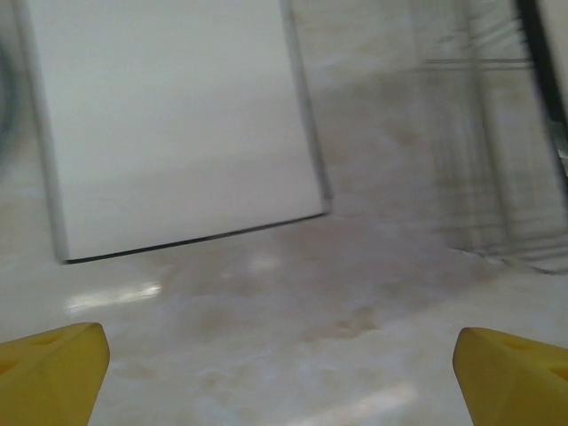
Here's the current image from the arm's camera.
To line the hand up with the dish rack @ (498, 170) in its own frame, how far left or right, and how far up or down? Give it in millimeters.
246 mm to the right and 54 mm down

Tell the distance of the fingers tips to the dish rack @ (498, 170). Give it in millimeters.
397 mm

